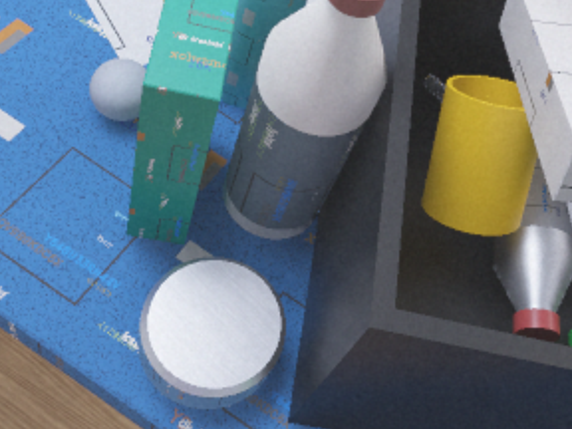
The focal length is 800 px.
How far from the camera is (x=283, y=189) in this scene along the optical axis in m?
0.492

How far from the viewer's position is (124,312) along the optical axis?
1.672 feet

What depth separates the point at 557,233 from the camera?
530 millimetres

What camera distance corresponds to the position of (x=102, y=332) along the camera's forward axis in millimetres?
502

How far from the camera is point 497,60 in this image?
610 mm

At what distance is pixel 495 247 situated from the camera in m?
0.552

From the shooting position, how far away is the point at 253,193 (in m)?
0.510

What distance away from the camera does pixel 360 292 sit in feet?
1.257
